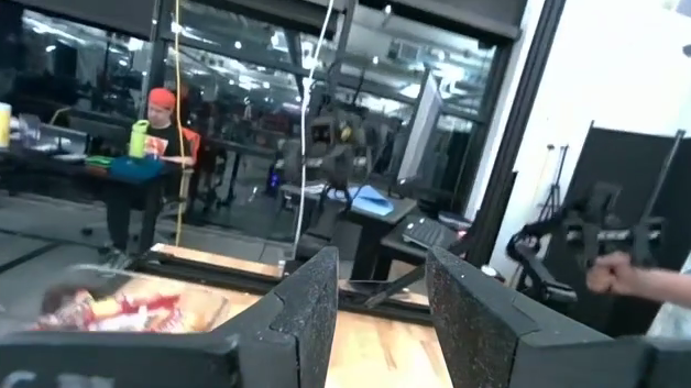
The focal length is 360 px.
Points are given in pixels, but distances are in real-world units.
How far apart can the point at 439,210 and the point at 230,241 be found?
2345 mm

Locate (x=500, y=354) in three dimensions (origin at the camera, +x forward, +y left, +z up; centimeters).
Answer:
(6.3, -2.8, -2.9)

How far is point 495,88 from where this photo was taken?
3.75m

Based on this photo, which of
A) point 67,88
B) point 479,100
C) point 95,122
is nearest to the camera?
point 95,122

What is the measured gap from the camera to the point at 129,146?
2.27 metres

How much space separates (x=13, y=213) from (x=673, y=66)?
5.24 meters

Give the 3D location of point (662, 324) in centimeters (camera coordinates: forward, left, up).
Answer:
(221.1, -201.0, -83.0)

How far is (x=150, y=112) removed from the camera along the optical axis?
262.9 centimetres

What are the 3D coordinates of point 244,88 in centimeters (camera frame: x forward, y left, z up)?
(350.7, 98.9, 103.6)

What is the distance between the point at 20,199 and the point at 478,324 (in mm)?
4094

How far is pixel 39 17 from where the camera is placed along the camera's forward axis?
2986 mm

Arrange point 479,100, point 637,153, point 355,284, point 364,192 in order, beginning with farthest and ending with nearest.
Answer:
point 479,100, point 637,153, point 364,192, point 355,284

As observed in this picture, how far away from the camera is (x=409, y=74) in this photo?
376.8 centimetres

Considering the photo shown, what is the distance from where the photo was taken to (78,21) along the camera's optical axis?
3.02 metres

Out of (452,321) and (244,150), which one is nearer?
(452,321)

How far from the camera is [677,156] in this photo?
247.6 cm

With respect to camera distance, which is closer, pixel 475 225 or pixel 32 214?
pixel 475 225

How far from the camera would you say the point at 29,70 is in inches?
119.15

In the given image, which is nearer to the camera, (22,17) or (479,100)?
(22,17)

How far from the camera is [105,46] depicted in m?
3.13

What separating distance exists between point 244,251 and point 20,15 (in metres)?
2.70

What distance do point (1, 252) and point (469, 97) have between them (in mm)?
4135

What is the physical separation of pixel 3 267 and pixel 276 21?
2821mm
